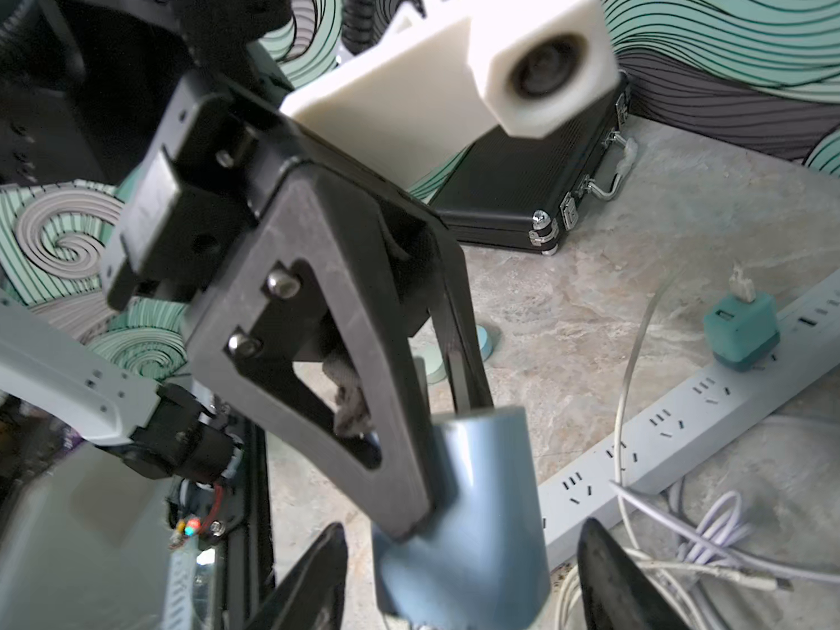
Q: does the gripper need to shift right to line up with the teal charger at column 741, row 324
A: Yes
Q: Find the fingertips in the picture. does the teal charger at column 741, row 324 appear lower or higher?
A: Higher
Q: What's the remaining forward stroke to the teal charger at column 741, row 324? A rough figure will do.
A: 7 inches
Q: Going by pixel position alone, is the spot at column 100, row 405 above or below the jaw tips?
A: Above
